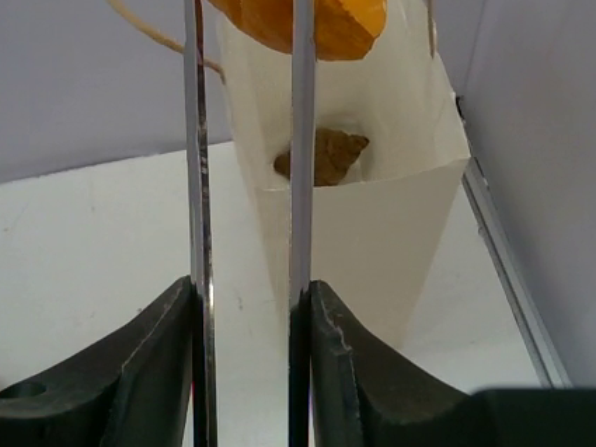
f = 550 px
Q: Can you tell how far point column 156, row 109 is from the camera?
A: 669 mm
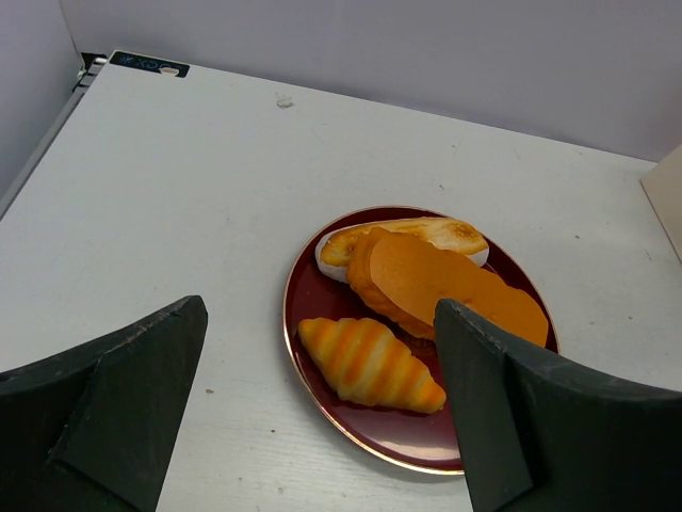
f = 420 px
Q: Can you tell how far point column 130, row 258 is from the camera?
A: 440 mm
